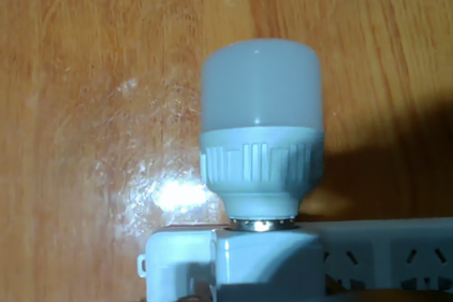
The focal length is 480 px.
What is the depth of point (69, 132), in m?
0.296
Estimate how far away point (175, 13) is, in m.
0.291
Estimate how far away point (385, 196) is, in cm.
27.4
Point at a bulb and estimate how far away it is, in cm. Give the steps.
Pixel: (261, 97)
Opposite edges: (201, 134), (323, 134)
Size in pixels = 323 - 201 = 122 px
True size ≈ 5.0 cm
Distance from the camera = focal length · true size / size in pixels = 480 · 5.0 / 122 = 19.7 cm
